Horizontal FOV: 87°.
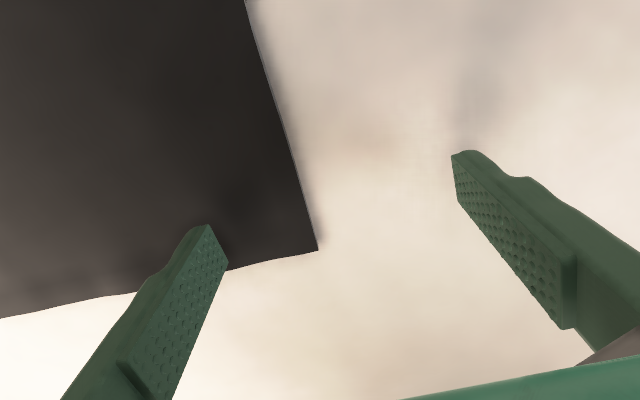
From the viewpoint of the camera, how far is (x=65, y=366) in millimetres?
218

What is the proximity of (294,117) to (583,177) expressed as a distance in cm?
14.0

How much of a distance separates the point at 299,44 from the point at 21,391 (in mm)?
288

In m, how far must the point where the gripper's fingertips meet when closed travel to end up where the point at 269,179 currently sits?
0.032

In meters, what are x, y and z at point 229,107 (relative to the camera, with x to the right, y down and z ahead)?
(-0.037, -0.038, 0.139)

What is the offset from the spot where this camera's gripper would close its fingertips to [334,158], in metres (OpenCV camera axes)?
(0.002, -0.025, 0.009)

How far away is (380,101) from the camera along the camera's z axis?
143mm

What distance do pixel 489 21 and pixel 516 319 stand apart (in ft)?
0.553

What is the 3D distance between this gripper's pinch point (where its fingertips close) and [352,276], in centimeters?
5.7

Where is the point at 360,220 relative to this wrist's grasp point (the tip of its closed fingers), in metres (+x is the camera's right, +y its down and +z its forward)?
(0.016, 0.005, 0.025)

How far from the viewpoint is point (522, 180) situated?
101 mm

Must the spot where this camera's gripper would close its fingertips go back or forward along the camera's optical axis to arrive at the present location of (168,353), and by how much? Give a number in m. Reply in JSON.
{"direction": "back", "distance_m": 0.045}

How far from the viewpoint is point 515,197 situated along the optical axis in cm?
9.5

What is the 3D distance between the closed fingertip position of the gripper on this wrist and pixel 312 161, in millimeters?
26

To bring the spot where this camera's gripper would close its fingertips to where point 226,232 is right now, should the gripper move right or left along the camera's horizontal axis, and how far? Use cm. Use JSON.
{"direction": "left", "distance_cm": 5.1}

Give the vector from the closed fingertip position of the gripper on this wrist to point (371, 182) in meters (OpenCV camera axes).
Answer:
(0.020, -0.014, 0.015)

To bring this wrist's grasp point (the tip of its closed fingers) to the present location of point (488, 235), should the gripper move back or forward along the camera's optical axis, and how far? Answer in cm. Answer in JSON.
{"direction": "back", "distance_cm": 3.1}

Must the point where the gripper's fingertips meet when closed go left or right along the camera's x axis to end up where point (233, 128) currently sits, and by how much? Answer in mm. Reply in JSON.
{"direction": "left", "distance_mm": 41}

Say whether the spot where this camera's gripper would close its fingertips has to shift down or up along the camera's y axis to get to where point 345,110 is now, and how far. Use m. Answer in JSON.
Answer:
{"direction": "up", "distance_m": 0.044}

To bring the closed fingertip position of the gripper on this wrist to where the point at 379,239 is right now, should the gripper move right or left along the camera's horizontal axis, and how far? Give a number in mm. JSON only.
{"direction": "right", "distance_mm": 26}
